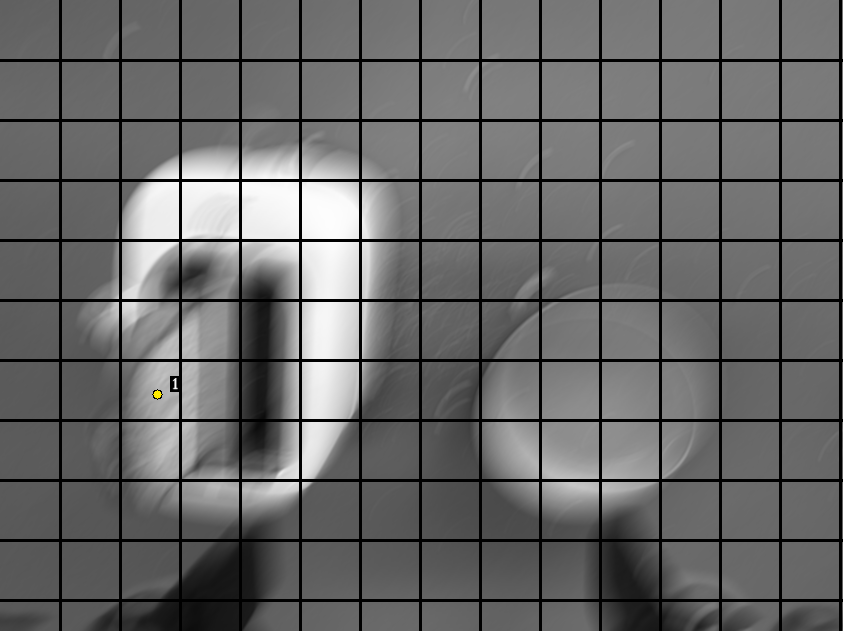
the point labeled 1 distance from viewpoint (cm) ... 28.8
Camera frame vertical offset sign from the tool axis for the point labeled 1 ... up
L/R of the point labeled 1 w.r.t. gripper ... left
